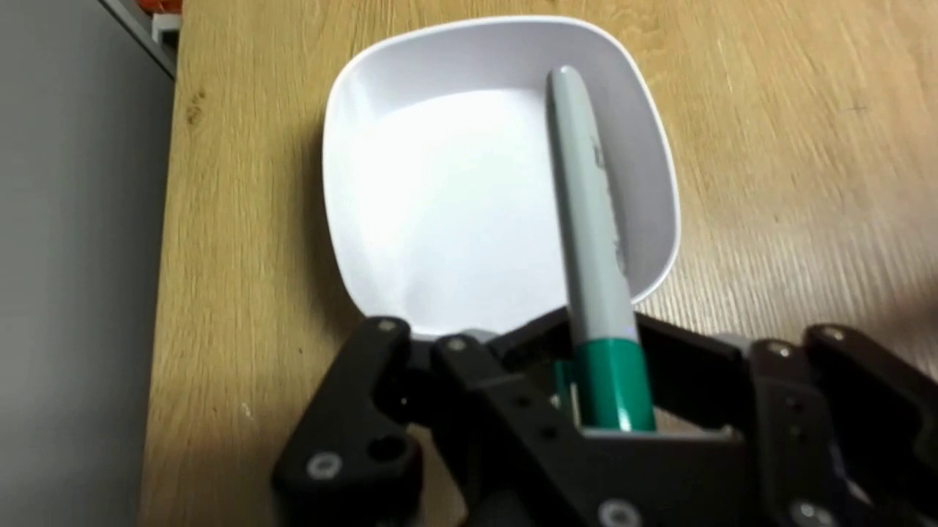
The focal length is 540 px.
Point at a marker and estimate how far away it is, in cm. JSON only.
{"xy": [613, 394], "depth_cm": 12.0}
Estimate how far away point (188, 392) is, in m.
0.302
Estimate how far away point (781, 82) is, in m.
0.362
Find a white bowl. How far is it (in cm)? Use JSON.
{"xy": [441, 209], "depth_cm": 33.5}
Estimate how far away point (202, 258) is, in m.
0.326
